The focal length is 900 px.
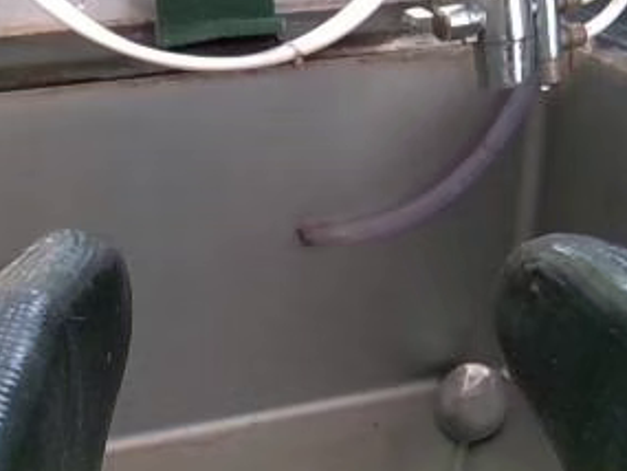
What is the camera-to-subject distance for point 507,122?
48.3 cm

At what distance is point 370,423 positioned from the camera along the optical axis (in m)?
0.532

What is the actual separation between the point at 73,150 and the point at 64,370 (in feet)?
1.209

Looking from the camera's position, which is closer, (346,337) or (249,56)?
(249,56)

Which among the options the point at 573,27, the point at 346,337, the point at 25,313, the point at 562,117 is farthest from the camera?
the point at 346,337

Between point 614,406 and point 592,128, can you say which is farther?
point 592,128

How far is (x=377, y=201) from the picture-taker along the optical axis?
19.28 inches

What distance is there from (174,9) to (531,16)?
0.191 meters

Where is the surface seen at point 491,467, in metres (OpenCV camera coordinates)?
(0.098, 0.129, 0.505)

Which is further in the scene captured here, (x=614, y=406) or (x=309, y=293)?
(x=309, y=293)

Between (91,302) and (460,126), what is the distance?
418 millimetres

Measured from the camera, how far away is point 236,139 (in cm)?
44.9

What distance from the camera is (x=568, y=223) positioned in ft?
1.584

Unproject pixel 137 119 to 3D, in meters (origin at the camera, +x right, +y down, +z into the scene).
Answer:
(-0.087, -0.057, 0.429)

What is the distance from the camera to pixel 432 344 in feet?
1.786

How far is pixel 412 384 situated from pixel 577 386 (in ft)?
1.554

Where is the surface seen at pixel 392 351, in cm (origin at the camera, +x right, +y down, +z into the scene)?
(4.6, 6.9, 53.8)

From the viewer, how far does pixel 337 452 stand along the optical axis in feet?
1.680

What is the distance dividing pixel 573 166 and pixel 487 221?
6.3 centimetres

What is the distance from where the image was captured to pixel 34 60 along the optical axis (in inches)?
16.69

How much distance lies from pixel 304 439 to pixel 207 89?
21.4cm

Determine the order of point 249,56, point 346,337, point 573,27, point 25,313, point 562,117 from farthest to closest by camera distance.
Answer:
point 346,337 → point 562,117 → point 249,56 → point 573,27 → point 25,313

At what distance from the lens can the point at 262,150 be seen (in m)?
0.456
